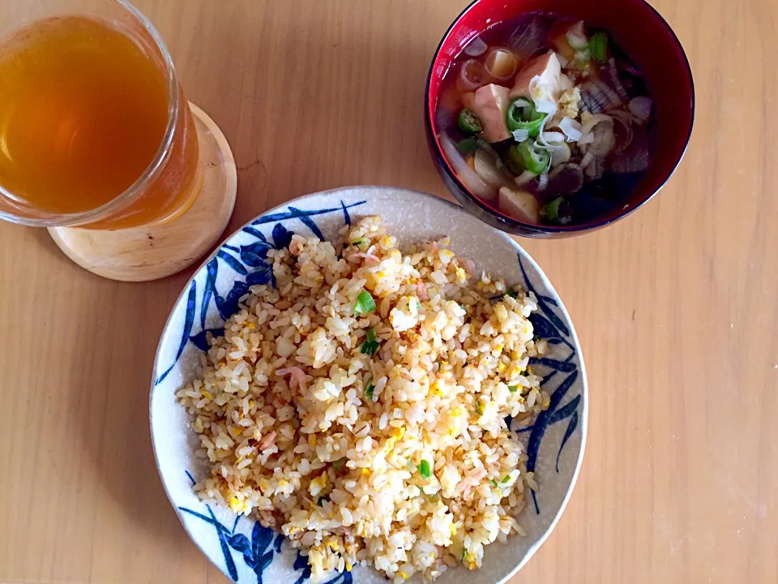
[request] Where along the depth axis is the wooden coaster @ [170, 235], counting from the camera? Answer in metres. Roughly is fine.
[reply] 0.48
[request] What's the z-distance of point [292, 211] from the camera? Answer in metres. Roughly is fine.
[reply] 0.46
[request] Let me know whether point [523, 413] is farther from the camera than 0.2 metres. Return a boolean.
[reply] true
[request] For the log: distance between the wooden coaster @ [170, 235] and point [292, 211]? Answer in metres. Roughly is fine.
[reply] 0.06
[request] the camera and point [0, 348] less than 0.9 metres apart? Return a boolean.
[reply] true
